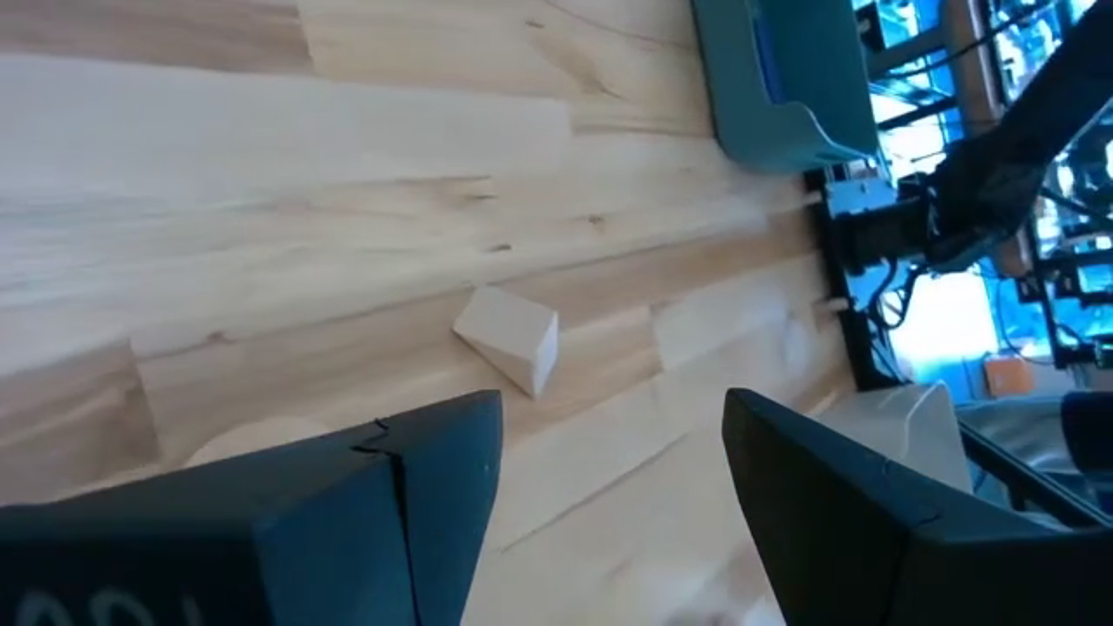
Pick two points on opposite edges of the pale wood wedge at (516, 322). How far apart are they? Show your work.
Real span ≈ 3.5 cm
Endpoints: (494, 366), (528, 299)
Span in the image = √((528 − 494)² + (366 − 299)²) = 75 px
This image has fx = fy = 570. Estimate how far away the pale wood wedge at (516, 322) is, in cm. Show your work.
Distance from the camera = focal length × real span / span in the image = 570 × 3.5 / 75 = 26.6 cm
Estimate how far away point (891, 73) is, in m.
1.658
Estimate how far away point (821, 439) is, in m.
0.082
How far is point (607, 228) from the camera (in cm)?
34.0
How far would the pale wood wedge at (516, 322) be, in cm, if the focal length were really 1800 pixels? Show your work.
Distance from the camera = focal length × real span / span in the image = 1800 × 3.5 / 75 = 84.0 cm
